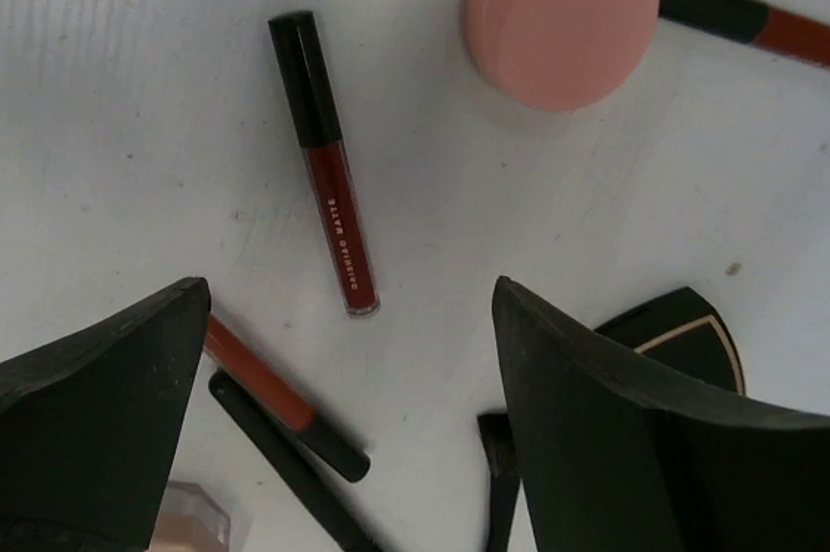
Q1. How wide does the hand have to open to take the dark red stick?
A1. 0.5 inches

Q2. Along whichever side is longest, how long is the dark red stick?
A) 8.1 inches
B) 4.0 inches
A2. B

Q3. I'd like to know which is nearer the camera: the dark red stick or the black compact.
A) the black compact
B) the dark red stick
A3. B

